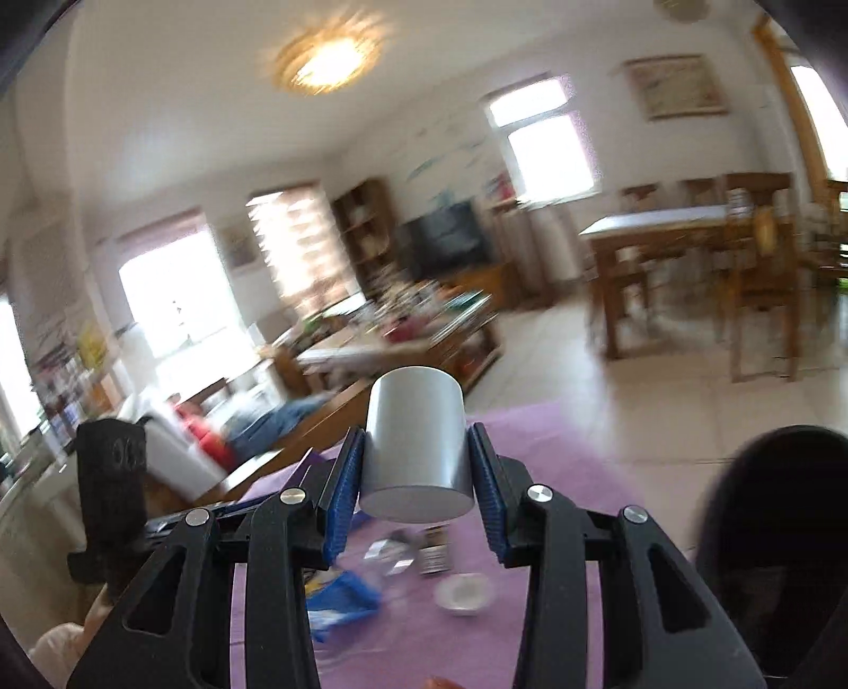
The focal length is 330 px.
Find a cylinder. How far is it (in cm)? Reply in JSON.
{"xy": [416, 445], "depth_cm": 10.1}
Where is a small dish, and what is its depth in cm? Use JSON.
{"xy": [464, 593], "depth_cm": 22.2}
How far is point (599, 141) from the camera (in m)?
2.429
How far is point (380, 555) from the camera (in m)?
0.291
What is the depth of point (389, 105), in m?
3.334
